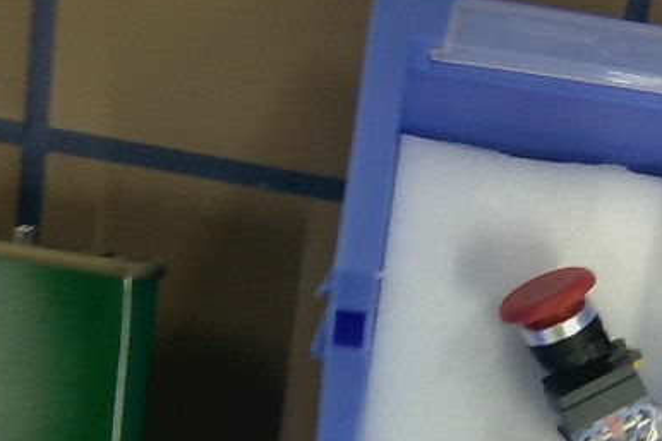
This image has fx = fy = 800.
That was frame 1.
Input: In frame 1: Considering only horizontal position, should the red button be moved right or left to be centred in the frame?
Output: Left
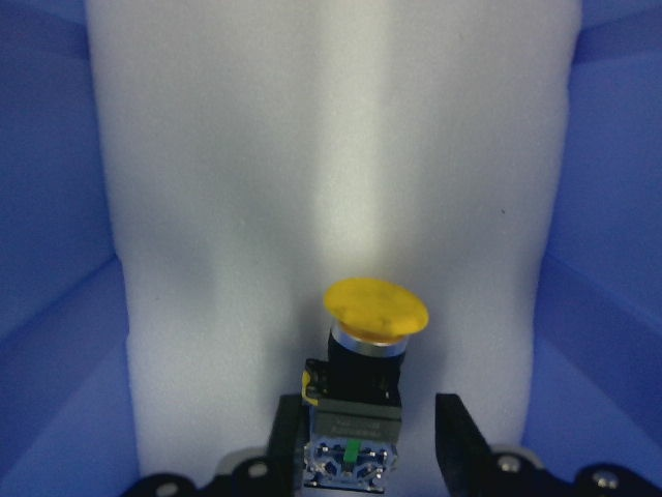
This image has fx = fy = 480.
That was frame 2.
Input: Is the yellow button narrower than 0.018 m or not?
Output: No
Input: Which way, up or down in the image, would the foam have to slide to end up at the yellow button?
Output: Down
